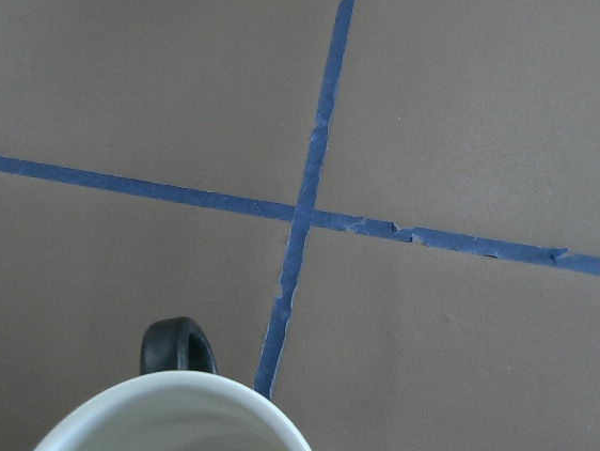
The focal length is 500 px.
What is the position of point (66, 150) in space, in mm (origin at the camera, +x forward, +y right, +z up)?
(291, -138, 45)

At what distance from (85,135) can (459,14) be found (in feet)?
0.813

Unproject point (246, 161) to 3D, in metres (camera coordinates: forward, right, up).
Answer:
(0.284, -0.031, 0.036)

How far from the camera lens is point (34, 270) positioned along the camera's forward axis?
0.259m

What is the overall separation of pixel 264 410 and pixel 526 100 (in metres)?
0.240

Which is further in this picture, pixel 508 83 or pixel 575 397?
pixel 508 83

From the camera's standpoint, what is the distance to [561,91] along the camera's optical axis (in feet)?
0.978

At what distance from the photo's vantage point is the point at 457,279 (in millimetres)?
250

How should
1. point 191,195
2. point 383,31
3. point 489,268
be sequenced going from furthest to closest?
point 383,31 → point 191,195 → point 489,268

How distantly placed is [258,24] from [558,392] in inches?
10.77

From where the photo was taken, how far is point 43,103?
307mm

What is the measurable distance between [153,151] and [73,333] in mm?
111

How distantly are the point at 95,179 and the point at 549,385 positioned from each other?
25.7 centimetres

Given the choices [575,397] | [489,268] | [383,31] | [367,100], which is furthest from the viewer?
[383,31]

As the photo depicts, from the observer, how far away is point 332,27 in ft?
1.070

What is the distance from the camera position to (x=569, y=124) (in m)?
0.288

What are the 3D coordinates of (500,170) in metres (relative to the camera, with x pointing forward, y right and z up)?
(0.276, 0.110, 0.030)

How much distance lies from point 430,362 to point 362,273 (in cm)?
5.4

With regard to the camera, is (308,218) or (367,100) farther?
(367,100)

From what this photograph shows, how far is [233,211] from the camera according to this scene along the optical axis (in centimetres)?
27.0

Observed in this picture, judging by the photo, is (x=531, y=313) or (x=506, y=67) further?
(x=506, y=67)

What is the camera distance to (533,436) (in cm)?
21.8

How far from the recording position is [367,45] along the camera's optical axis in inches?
12.53
